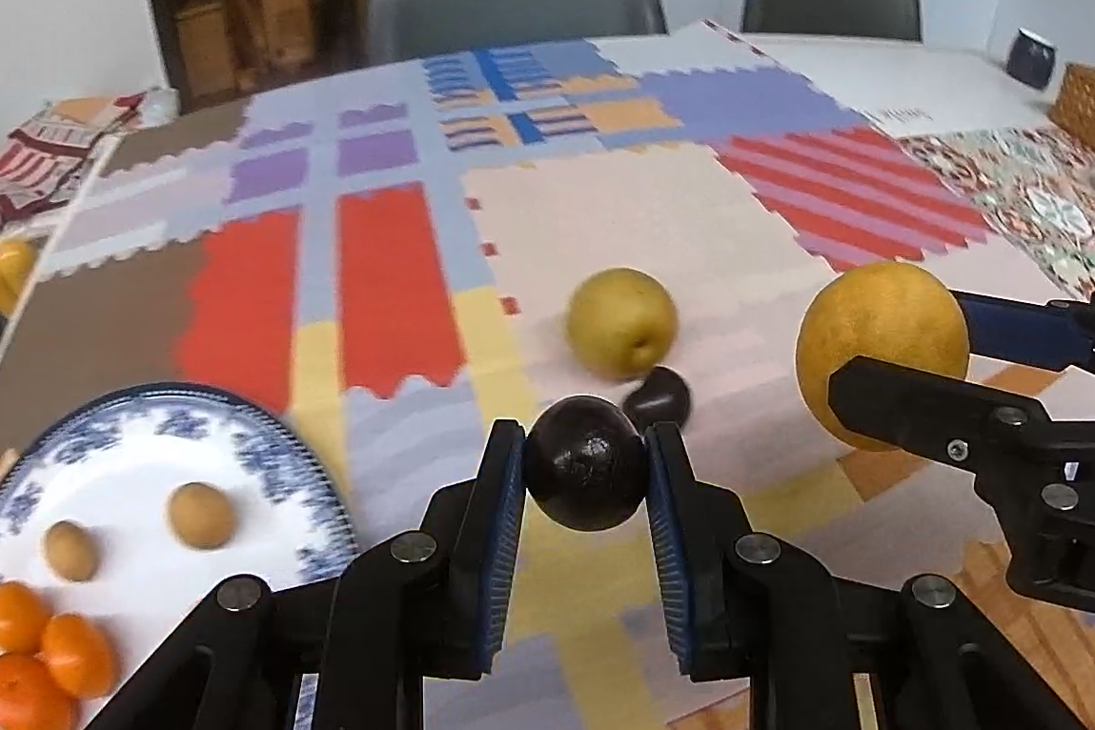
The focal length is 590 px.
- What's the grasp width for the dark round fruit at (582, 457)?
- roughly 0.9 inches
- Work out how far the small tan fruit at (201, 517) is from the camera's viewpoint.
- 6.7 inches, roughly.
- whats closer to the camera the dark round fruit at (582, 457) or the small dark purple fruit at (662, 397)
- The nearer one is the dark round fruit.
- What's the depth to the blue-and-white plate at (106, 470)?
- The camera is 7.5 inches from the blue-and-white plate at (106, 470).
